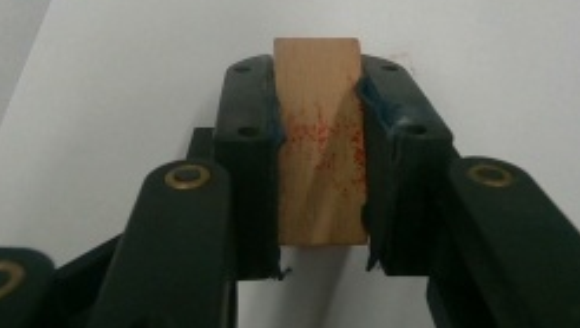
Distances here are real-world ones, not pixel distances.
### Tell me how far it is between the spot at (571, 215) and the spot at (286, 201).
roughly 63 mm

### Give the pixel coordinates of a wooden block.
(321, 135)

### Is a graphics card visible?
no

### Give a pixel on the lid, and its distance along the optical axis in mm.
lid not found

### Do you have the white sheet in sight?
yes

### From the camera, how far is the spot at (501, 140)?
roughly 111 mm

